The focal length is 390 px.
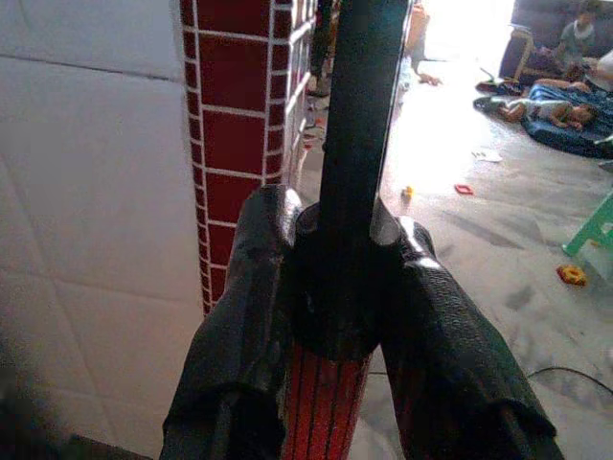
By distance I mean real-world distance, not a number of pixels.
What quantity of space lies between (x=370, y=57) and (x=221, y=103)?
236 millimetres

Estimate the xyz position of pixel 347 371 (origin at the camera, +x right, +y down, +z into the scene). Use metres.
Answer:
(0.008, 0.031, 0.087)

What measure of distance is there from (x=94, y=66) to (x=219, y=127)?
0.10 meters

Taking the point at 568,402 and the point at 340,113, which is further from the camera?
the point at 568,402

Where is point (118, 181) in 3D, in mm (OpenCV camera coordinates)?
(-167, -42, 342)

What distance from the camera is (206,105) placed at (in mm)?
281

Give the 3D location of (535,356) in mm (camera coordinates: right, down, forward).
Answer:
(594, 335, 1024)

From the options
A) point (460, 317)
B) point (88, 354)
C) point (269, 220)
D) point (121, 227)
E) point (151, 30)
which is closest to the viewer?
point (460, 317)

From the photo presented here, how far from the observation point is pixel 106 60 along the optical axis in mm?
279

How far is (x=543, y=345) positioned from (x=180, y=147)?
111.3cm

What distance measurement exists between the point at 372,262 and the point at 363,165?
0.060 ft

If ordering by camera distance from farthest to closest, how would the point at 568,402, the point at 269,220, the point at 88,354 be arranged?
the point at 568,402, the point at 88,354, the point at 269,220

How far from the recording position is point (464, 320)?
2.40 inches

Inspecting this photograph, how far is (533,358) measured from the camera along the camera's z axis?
1.02 m

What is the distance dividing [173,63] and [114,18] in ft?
0.15

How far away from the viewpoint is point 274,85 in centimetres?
26.8

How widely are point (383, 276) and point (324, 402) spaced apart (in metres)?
0.04

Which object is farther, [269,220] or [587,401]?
[587,401]

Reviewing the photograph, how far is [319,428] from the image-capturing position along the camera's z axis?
10.1cm

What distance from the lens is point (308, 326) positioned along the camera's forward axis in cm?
8.1

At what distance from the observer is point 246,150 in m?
0.30

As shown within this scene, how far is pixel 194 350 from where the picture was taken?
0.06m

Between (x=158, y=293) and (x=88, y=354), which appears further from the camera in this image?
(x=88, y=354)
